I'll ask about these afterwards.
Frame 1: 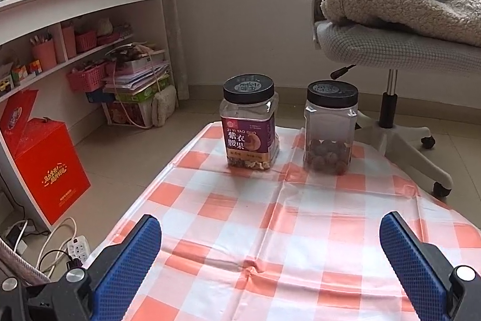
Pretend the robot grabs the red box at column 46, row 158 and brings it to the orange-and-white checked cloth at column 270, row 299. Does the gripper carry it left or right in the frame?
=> right
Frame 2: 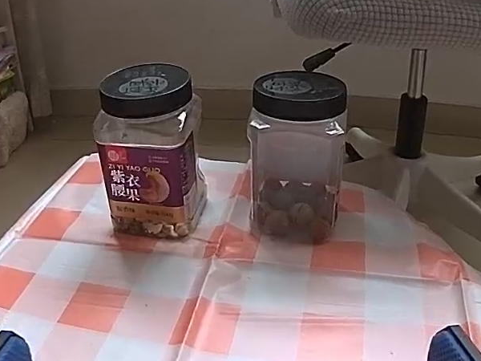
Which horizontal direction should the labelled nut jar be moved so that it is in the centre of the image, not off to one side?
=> right
